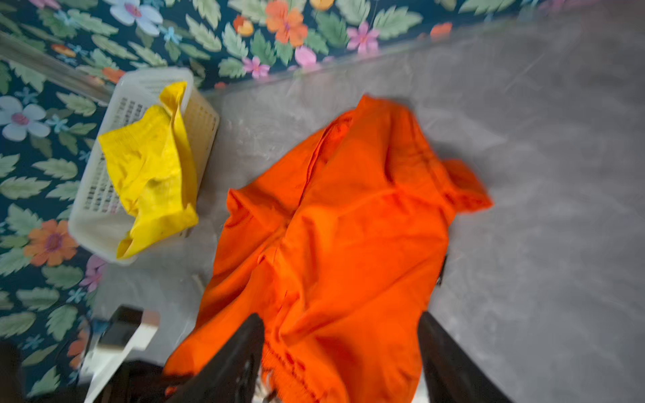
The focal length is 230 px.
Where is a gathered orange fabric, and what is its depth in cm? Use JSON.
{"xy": [332, 247], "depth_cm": 33.9}
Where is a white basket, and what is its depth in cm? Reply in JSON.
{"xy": [101, 223], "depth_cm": 49.8}
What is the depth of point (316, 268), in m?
0.333
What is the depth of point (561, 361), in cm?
24.2
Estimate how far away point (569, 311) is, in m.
0.246
